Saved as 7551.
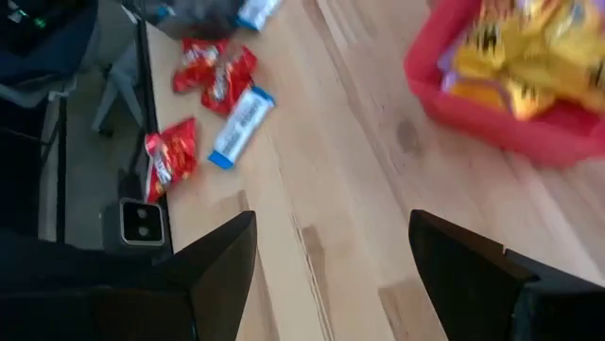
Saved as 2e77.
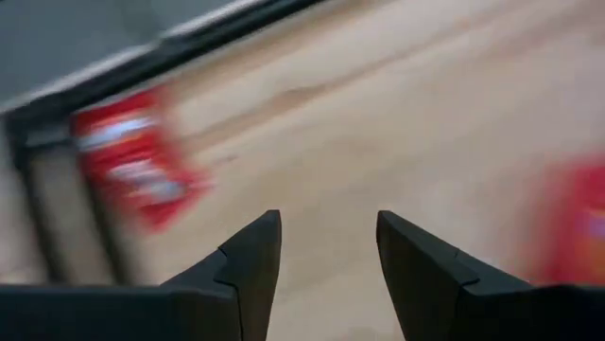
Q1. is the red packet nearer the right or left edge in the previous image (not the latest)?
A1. Left

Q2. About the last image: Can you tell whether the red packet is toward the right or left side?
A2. Left

